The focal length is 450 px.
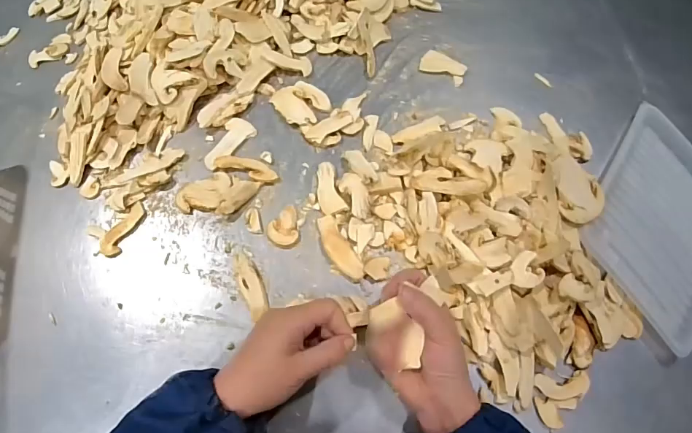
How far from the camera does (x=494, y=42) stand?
0.56 meters

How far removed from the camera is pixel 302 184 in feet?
1.57

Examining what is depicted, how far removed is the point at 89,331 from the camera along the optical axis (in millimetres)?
421

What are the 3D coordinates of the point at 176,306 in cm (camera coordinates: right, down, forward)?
(-17.3, 9.0, 43.1)

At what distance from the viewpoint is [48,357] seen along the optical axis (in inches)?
16.20

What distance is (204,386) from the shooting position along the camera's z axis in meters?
0.31

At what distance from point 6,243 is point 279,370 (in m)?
0.42

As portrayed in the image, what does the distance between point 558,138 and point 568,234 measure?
13.0 centimetres

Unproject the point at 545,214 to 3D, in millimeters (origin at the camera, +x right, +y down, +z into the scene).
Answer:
(209, -12, 440)

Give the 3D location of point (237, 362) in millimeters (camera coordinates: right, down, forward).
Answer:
(-81, 110, 320)

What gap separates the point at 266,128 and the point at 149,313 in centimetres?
24.1

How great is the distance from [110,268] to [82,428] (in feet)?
0.60

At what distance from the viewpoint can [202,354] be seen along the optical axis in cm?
41.5

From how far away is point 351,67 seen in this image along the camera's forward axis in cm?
53.2

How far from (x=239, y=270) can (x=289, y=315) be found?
4.59 inches

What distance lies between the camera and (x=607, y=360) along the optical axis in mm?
410

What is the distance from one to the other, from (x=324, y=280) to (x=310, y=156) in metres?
0.14

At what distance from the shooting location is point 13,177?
0.50 metres
